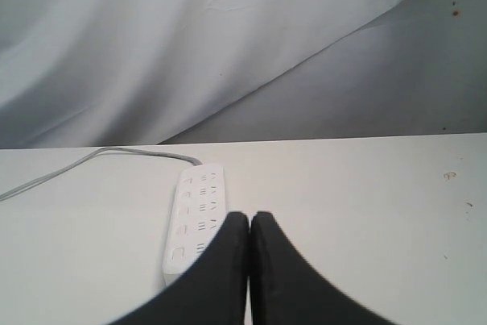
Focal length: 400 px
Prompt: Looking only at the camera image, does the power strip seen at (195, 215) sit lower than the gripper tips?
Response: No.

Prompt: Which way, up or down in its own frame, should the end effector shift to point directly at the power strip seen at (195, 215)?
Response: Move down.

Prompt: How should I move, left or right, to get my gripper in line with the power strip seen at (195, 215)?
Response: Left, as far as I can tell.

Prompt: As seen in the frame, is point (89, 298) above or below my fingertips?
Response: Point (89, 298) appears below the fingertips in the frame.

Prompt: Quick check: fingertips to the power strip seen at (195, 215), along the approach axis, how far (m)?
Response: 0.346 metres in the pointing direction.

